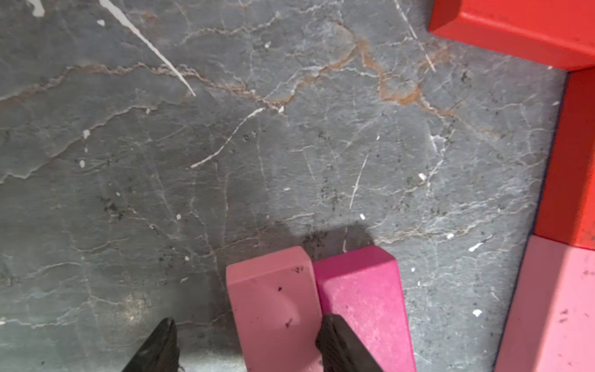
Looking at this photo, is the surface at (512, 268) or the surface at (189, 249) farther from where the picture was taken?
It would be the surface at (512, 268).
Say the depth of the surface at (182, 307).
Around 0.101 metres.
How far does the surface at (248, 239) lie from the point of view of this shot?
It's 0.104 metres away.
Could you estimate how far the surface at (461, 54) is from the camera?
Around 0.116 metres.
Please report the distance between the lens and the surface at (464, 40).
Roughly 0.113 metres from the viewpoint.
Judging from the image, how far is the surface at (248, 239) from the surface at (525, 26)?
I'd say 0.113 metres.
